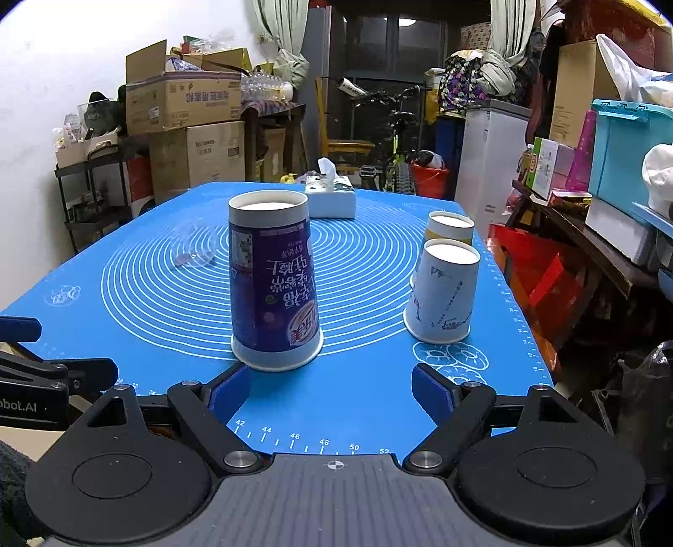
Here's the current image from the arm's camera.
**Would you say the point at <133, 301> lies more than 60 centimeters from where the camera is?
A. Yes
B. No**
B

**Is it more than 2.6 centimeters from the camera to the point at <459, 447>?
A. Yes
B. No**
A

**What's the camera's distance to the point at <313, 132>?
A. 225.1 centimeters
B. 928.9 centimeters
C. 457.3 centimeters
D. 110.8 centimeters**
A

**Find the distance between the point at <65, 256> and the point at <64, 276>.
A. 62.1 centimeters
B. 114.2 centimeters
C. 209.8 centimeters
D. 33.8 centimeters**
B

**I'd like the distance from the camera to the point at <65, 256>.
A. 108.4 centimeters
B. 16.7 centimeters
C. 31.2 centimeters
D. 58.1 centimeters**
A

